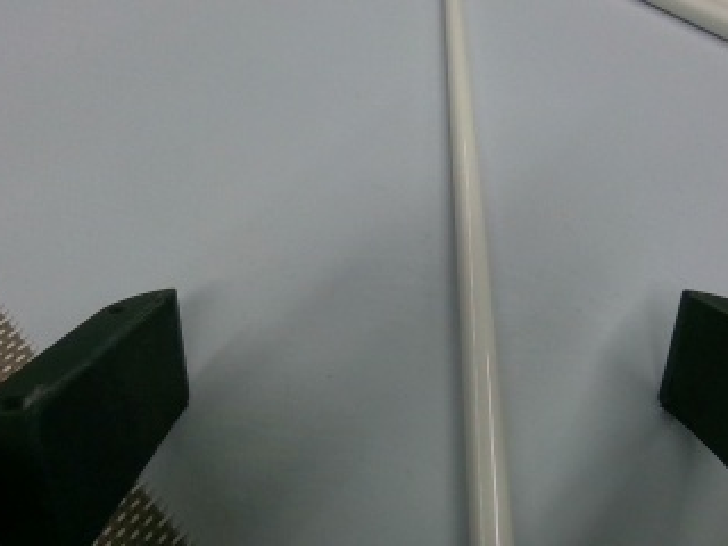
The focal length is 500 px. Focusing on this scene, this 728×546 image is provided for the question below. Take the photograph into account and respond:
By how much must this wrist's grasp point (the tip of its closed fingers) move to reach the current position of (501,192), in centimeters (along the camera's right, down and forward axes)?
(1.9, -2.7, 0.4)

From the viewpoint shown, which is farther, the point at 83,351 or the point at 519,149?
the point at 519,149

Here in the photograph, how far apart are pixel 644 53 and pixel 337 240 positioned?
10.4 cm

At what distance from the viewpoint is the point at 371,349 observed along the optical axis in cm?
10.1

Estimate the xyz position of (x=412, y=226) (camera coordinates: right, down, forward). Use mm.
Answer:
(11, -11, 114)

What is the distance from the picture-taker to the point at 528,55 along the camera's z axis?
13.7 centimetres

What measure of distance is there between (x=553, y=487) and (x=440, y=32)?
12.2cm

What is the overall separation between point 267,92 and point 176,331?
0.08 metres

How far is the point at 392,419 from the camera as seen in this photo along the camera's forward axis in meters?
0.09

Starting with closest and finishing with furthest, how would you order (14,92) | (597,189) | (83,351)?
(83,351)
(597,189)
(14,92)

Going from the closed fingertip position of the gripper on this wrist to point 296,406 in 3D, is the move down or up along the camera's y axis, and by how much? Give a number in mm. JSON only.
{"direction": "down", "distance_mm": 18}

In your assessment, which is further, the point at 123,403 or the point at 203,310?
the point at 203,310

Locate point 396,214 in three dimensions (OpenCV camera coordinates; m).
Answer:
(0.008, -0.014, 0.115)

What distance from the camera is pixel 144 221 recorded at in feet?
0.38

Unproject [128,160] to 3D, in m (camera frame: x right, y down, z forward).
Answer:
(-0.059, -0.028, 0.125)

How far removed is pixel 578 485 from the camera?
3.46 inches

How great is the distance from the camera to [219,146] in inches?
4.96

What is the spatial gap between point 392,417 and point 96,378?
52mm

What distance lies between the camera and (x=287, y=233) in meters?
0.11

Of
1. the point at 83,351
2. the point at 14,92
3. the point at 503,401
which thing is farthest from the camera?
the point at 14,92

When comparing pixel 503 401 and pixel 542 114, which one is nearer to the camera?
pixel 503 401

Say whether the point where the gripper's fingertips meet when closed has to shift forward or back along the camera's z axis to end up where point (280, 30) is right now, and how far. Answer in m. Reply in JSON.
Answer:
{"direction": "forward", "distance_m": 0.032}

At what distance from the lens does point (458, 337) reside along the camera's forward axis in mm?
101

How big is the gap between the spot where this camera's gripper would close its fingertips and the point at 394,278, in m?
0.01

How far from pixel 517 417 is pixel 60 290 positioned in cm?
10.0

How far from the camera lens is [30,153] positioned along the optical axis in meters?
0.13

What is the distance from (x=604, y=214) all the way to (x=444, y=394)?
57mm
